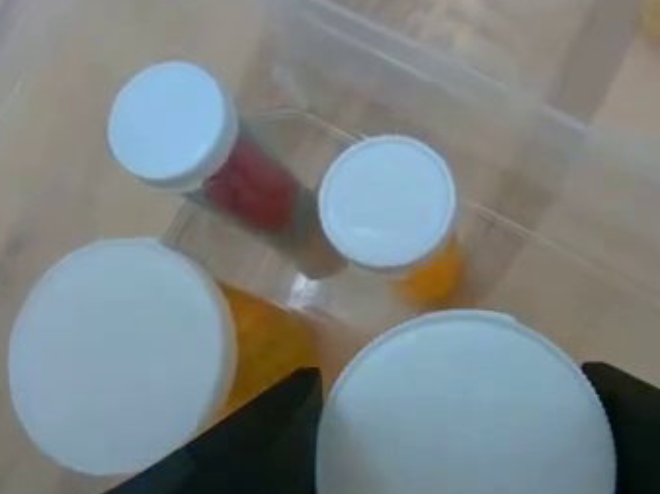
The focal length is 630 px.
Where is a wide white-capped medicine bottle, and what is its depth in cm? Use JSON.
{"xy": [465, 463], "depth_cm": 8.9}
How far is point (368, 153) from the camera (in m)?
0.121
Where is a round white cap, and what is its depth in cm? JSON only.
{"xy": [344, 493], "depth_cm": 9.1}
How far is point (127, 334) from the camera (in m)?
0.119
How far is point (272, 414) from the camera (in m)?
0.085
